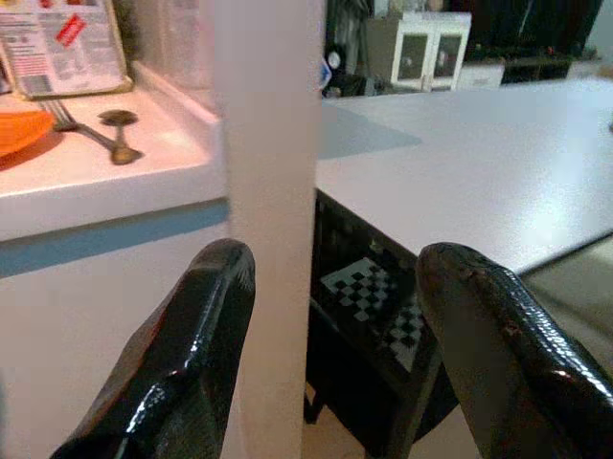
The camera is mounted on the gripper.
Question: How far apart are the spot at pixel (102, 203) and the pillar at (263, 191) in real space, point to point? No need to be exact.
Answer: Around 14cm

Question: Quick check: how far is the spot at pixel (48, 269) from the spot at pixel (214, 420)? No need to be exact.
Answer: Around 31cm

Question: Which one is farther, camera-wise: the spot at pixel (102, 203) or the pillar at (263, 191)?
Answer: The pillar at (263, 191)

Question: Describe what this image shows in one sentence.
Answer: Two shiny black gripper fingers are in front of a white upright post, with a pale counter holding a fork and spoon on the left and a large light tabletop on the right.

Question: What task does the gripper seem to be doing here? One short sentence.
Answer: It isn't clear; the gripper is open and holding nothing, possibly moving near the counter.

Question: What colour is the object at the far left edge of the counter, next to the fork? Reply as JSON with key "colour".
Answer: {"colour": "orange"}

Question: the depth at the spot at pixel (457, 304)? No need to be exact.
Answer: Around 8cm

